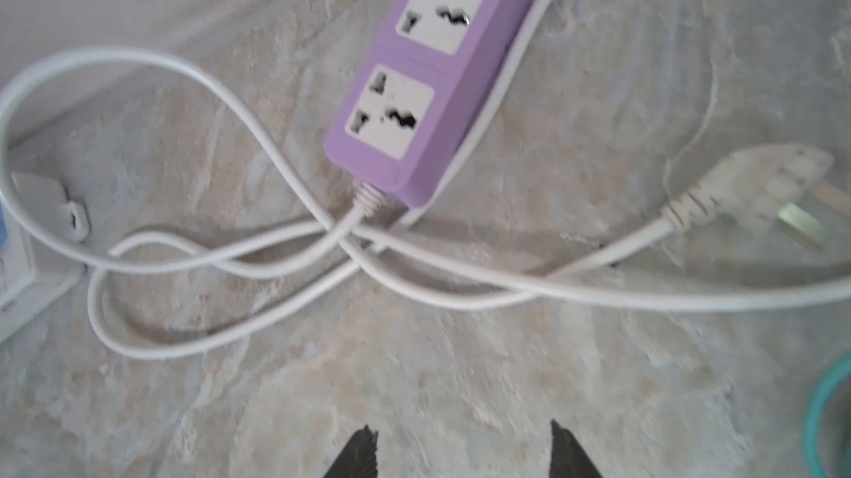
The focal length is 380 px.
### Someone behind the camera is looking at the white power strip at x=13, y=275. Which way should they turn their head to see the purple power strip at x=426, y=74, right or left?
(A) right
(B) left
A

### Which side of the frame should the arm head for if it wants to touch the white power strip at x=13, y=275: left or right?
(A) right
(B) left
B

